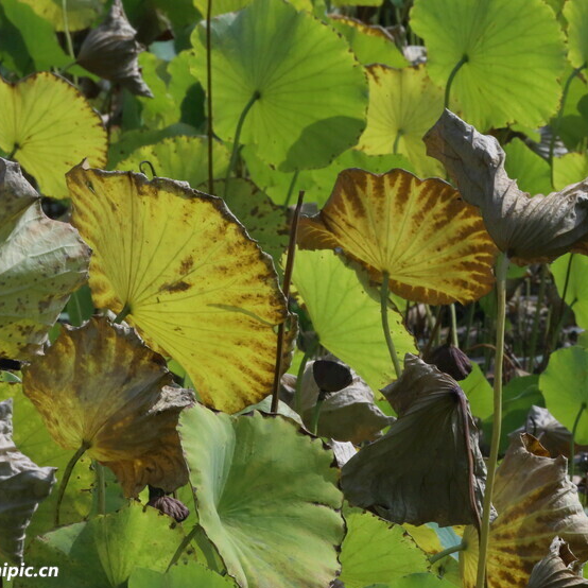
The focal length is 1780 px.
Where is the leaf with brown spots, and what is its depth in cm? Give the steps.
Pixel: (184, 280)
Opposite edges: (84, 168), (271, 391)
Apparent span = √((271 − 84)² + (391 − 168)²) = 291 px
Physical span ≈ 30.5 cm
Depth = focal length × physical span ÷ apparent span = 1780 × 30.5 ÷ 291 = 186.6 cm
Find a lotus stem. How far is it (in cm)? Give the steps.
Pixel: (286, 294)
Opposite edges: (273, 412), (296, 173)
Apparent span = √((296 − 273)² + (412 − 173)²) = 240 px
Physical span ≈ 26.4 cm
Depth = focal length × physical span ÷ apparent span = 1780 × 26.4 ÷ 240 = 195.8 cm
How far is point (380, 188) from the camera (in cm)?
204.3
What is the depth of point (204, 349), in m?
1.937
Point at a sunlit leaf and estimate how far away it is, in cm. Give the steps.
Pixel: (398, 249)
Opposite edges: (327, 202), (493, 270)
Apparent span = √((493 − 327)² + (270 − 202)²) = 179 px
Physical span ≈ 20.9 cm
Depth = focal length × physical span ÷ apparent span = 1780 × 20.9 ÷ 179 = 207.8 cm
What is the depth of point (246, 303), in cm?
186.8
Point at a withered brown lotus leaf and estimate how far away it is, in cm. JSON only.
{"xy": [552, 214], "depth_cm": 186.1}
